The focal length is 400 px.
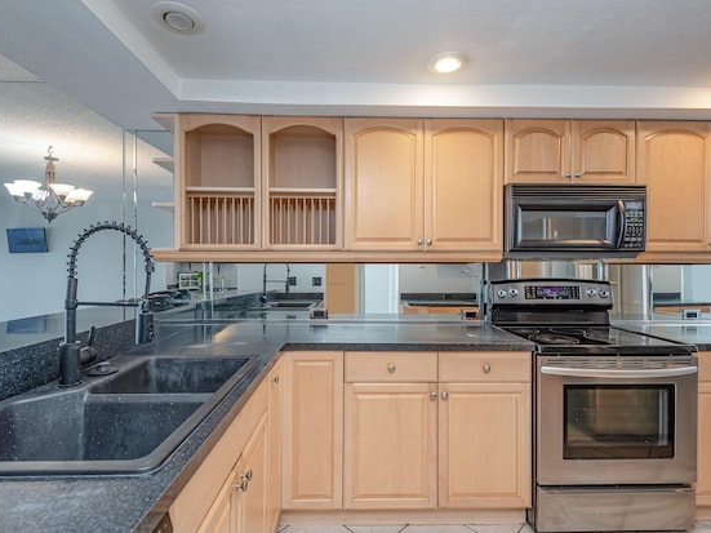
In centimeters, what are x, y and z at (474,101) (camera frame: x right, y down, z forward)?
(60, -83, 200)

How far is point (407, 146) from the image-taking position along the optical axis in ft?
7.05

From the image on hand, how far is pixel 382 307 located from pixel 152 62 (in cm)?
171

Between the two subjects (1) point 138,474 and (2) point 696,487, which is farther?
(2) point 696,487

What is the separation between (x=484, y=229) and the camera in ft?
7.09

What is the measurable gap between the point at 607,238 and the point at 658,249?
312 millimetres

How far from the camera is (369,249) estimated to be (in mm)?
2150

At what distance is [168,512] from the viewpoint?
2.21ft

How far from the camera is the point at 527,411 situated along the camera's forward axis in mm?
1824

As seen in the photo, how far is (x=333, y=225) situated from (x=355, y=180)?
343mm

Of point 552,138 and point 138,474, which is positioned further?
point 552,138

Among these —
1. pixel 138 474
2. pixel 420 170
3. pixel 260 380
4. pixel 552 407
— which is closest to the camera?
pixel 138 474

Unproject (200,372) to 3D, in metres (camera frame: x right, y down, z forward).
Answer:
(-0.60, 0.41, 1.54)

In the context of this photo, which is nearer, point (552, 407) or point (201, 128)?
point (552, 407)

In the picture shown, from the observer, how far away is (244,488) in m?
1.13

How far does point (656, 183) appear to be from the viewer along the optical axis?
7.10ft

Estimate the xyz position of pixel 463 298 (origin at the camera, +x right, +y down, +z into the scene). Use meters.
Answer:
(0.67, 0.20, 2.47)

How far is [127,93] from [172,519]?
188cm

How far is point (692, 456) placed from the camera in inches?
70.0

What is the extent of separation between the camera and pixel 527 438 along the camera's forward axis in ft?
5.98

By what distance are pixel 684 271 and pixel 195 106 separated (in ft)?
9.80

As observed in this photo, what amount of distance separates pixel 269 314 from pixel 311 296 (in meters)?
0.29

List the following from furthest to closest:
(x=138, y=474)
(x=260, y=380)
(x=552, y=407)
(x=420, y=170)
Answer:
1. (x=420, y=170)
2. (x=552, y=407)
3. (x=260, y=380)
4. (x=138, y=474)
